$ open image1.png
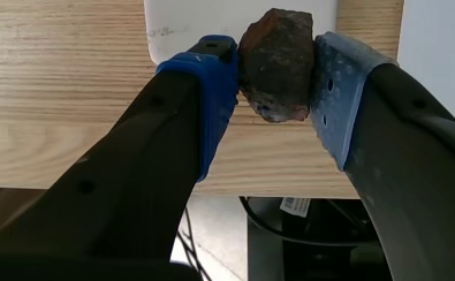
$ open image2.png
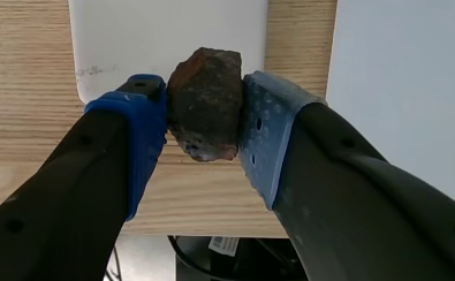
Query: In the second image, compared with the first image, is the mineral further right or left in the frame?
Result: Left.
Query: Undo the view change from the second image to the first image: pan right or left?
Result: Right.
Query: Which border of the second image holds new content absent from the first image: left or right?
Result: Right.
